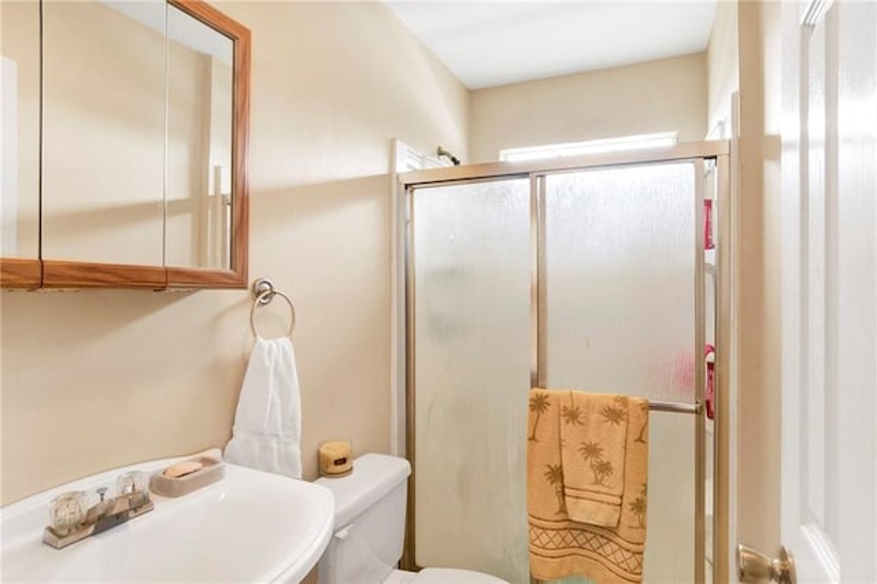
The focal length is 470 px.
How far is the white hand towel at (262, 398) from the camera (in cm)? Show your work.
Endpoints: (289, 338), (258, 470)
Physical size: about 35.9 cm
Apparent size = sqrt((289 - 258)^2 + (470 - 338)^2) = 136 px
Distance = focal length * physical size / apparent size = 470 * 35.9 / 136 = 124.1 cm
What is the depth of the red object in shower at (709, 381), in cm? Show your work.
Endpoints: (709, 343), (709, 419)
Physical size: about 25.9 cm
Apparent size = 419 - 343 = 76 px
Distance = focal length * physical size / apparent size = 470 * 25.9 / 76 = 160.2 cm
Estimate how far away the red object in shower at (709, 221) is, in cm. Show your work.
Endpoints: (707, 198), (709, 250)
Physical size: about 17.6 cm
Apparent size = sqrt((709 - 707)^2 + (250 - 198)^2) = 52 px
Distance = focal length * physical size / apparent size = 470 * 17.6 / 52 = 159.1 cm
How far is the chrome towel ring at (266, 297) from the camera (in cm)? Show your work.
Endpoints: (256, 278), (256, 338)
Physical size: about 16.8 cm
Apparent size = 338 - 278 = 60 px
Distance = focal length * physical size / apparent size = 470 * 16.8 / 60 = 131.6 cm
